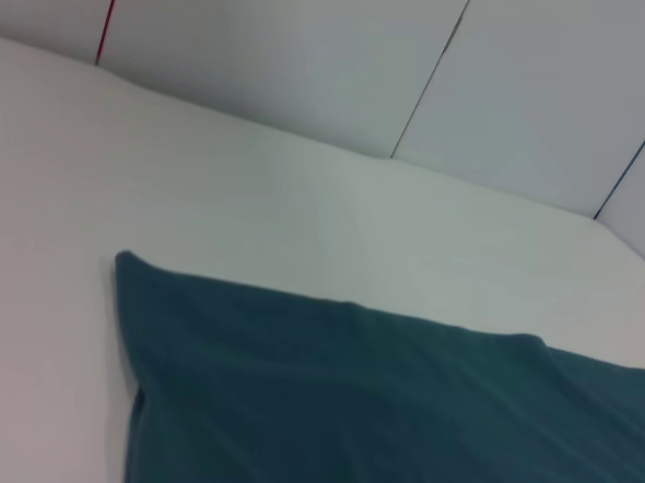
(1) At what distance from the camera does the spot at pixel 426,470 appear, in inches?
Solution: 15.6 inches
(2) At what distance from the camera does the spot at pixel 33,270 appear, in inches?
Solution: 16.1 inches
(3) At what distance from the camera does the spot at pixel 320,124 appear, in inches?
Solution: 34.0 inches
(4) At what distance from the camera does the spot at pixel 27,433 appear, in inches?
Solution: 12.1 inches
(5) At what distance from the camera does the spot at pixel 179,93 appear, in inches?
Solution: 31.4 inches
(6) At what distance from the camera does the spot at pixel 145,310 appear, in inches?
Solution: 16.1 inches
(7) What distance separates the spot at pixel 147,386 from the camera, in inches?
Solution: 14.0 inches
